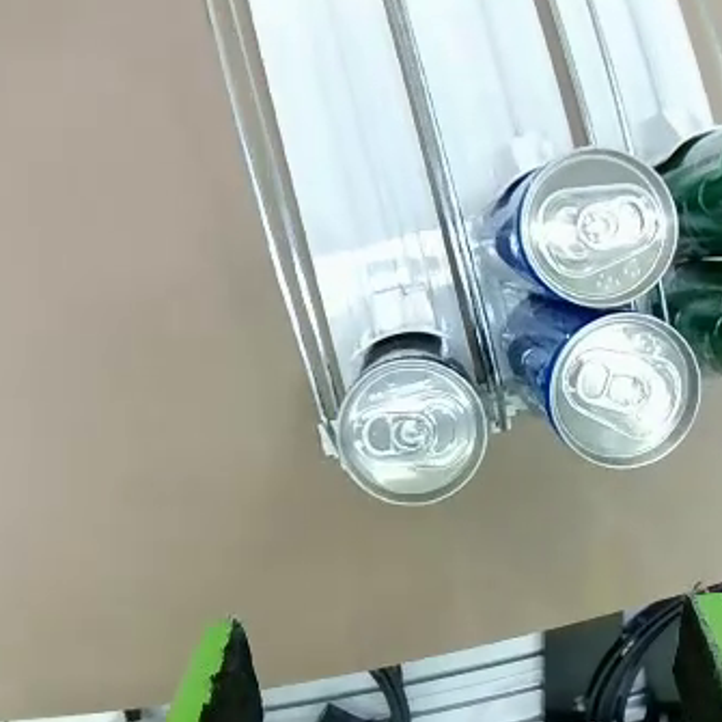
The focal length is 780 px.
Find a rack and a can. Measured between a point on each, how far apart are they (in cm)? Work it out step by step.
Rack: at (423, 42), depth ≈ 35.3 cm
Can: at (611, 380), depth ≈ 24.6 cm
Gap across the image ≈ 18.0 cm
Depth gap = 35.3 − 24.6 = 10.7 cm
Straight-line distance = √(gap across the image² + depth gap²) = √(18.0² + 10.7²) = 20.9 cm
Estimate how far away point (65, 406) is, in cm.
39.3
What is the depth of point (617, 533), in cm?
40.7
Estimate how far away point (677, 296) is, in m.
0.331
